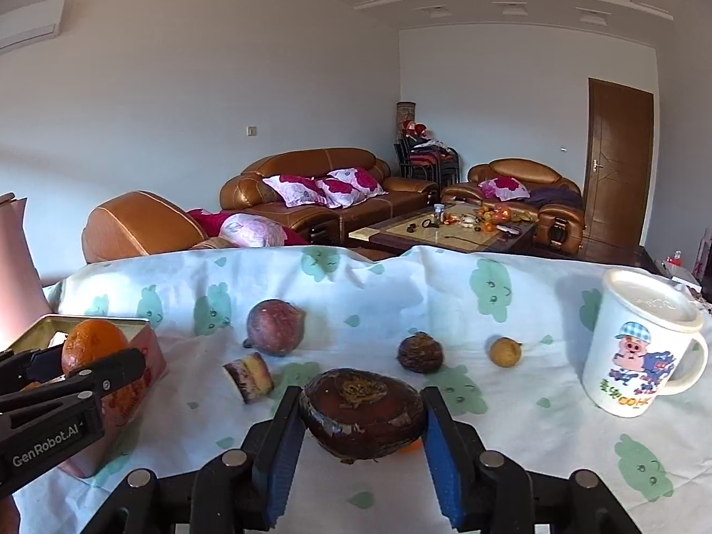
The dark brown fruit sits 96 millimetres from the camera.
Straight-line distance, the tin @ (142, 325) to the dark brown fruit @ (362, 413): 258 millimetres.
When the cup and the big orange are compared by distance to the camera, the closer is the big orange.
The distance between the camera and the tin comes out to 256 millimetres.
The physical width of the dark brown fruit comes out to 39 millimetres.
